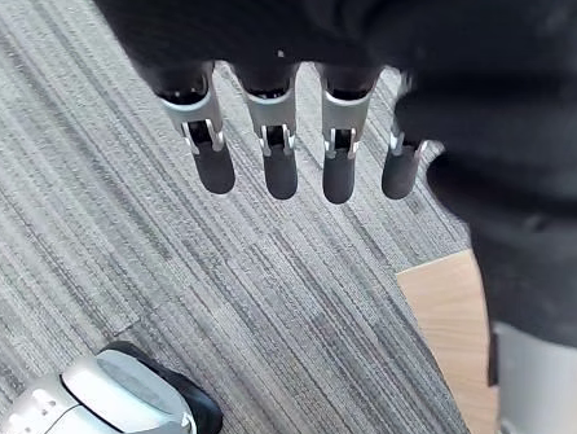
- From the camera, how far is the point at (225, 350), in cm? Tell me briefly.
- About 57.3 cm from the camera.
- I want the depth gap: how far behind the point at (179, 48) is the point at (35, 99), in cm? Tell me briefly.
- Something like 53.8 cm.
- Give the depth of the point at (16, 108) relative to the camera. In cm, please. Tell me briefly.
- Roughly 60.8 cm from the viewpoint.
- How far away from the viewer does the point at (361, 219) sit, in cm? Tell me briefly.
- Roughly 69.0 cm from the viewpoint.
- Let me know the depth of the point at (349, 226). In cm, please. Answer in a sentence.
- It's about 68.1 cm away.
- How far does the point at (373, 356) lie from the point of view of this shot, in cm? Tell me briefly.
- Close to 62.1 cm.
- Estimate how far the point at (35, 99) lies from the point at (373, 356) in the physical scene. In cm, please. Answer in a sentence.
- I'd say 63.0 cm.
